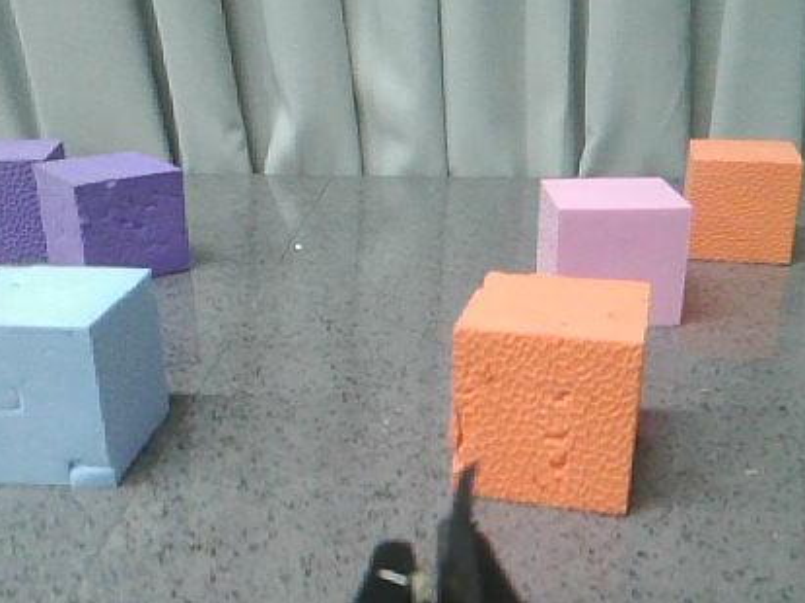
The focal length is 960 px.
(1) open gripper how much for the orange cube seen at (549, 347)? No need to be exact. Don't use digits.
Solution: Six centimetres.
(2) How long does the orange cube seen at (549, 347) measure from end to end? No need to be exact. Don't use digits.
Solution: Eight centimetres.
